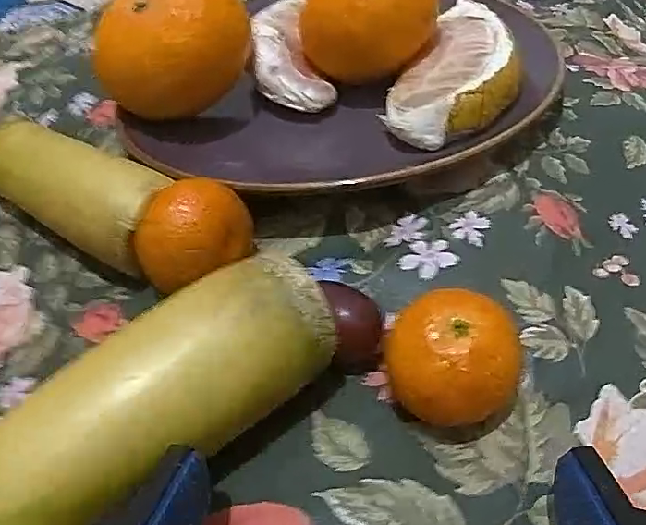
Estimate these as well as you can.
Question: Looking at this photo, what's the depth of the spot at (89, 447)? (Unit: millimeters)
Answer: about 110mm

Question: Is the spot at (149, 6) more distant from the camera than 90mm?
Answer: yes

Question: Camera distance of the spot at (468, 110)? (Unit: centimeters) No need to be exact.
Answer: about 19cm

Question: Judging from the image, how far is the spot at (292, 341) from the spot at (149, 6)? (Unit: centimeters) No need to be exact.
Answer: about 15cm

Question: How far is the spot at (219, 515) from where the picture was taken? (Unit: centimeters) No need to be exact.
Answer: about 12cm

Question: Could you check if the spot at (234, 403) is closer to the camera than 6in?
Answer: yes

